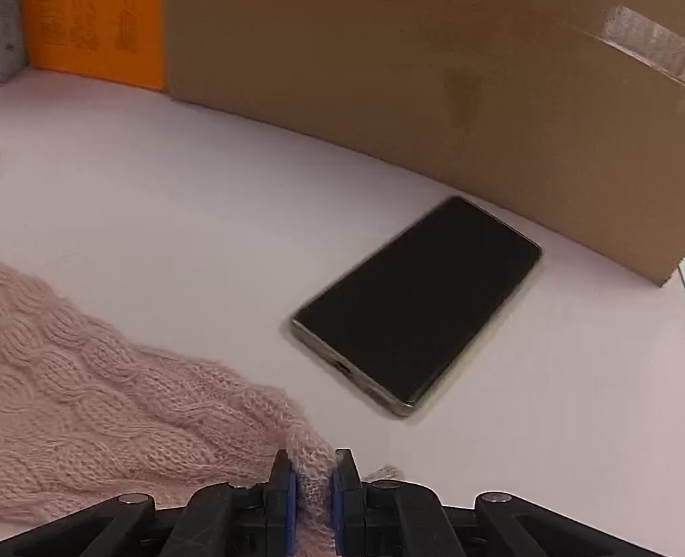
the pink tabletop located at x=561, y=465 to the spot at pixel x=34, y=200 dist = 317 mm.
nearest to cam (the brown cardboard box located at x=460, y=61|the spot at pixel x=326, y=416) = The spot at pixel x=326, y=416.
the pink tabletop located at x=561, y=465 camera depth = 193 mm.
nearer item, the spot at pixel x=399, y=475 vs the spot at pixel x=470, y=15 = The spot at pixel x=399, y=475.
